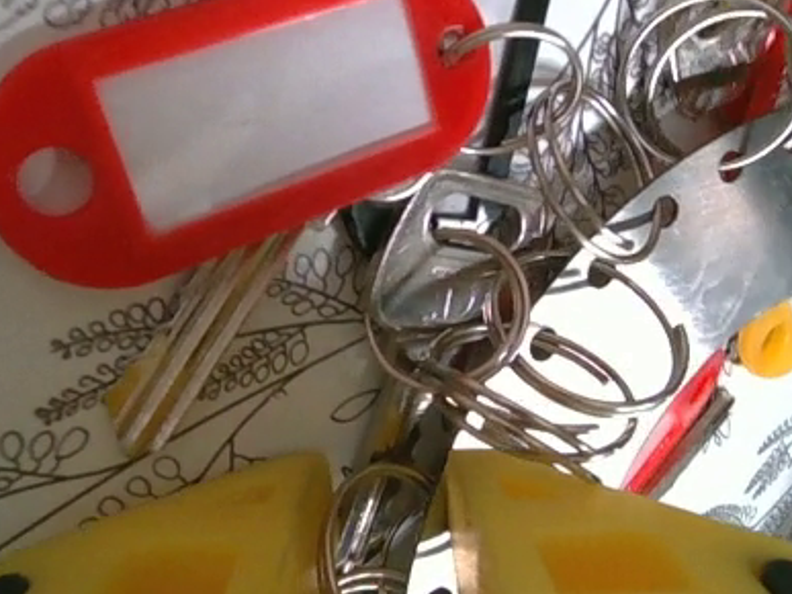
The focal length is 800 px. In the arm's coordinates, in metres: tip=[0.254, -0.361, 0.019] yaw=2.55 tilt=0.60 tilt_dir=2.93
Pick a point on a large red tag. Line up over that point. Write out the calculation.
Large red tag: pixel (230, 117)
Spot straight below the gripper: (384, 474)
Gap right in the picture ≈ -0.017 m
Gap up in the picture ≈ 0.045 m
Picture right, in the arm's axes = (cos(yaw), sin(yaw)) = (cos(2.55), sin(2.55)) = (-0.830, 0.558)
Picture up, in the arm's axes = (-sin(yaw), cos(yaw)) = (-0.558, -0.830)
Move = gap right × picture right + gap up × picture up = -0.017 × (-0.830, 0.558) + 0.045 × (-0.558, -0.830) = (-0.011, -0.047) m
New position = tip + move = (0.254, -0.361) + (-0.011, -0.047) = (0.243, -0.408) m
Length of the move = √((-0.011)² + (-0.047)²) = 0.048 m
Already lined up (within 0.02 m)? 0.048 ≥ 0.02, so no
